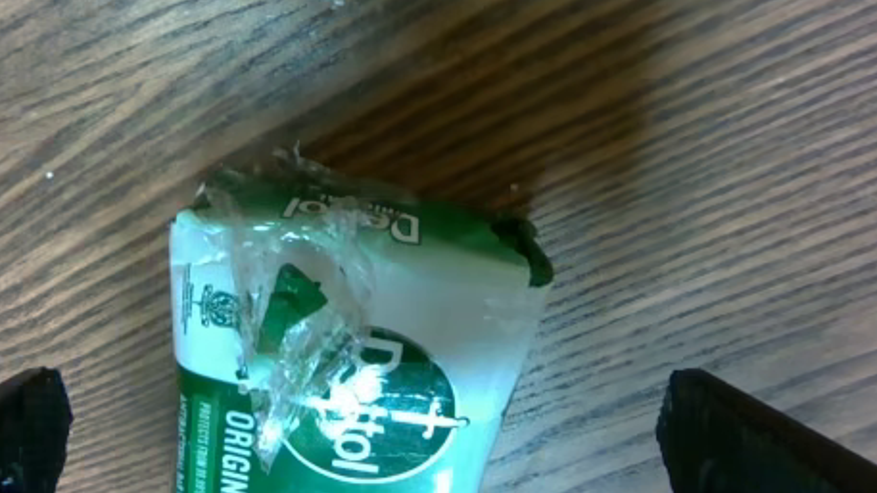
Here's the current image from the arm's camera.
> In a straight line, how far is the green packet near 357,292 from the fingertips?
Around 2.0 cm, I'd say.
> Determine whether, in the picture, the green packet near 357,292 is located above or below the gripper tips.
In the picture, the green packet near 357,292 is above the gripper tips.
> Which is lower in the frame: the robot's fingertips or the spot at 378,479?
The spot at 378,479 is lower in the frame.
